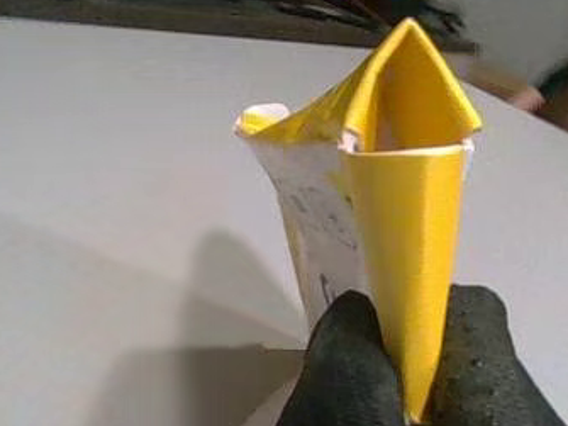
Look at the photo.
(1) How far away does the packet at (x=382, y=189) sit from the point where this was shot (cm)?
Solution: 6.7
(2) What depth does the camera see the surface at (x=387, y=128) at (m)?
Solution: 0.087
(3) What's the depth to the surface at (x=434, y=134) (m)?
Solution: 0.079
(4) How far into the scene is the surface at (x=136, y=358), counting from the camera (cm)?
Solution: 23.6
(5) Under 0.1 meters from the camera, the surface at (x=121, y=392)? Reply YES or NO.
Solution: NO.
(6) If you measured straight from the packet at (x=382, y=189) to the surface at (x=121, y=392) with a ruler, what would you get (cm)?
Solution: 17.4
